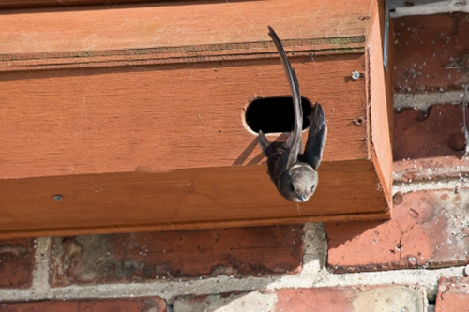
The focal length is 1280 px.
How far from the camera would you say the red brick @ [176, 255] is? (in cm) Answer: 111.0
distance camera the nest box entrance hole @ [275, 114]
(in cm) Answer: 113.7
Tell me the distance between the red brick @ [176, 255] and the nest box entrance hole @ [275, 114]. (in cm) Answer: 15.3
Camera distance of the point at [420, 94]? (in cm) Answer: 112.4
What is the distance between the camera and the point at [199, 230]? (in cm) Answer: 111.4
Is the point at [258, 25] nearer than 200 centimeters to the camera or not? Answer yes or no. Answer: Yes.
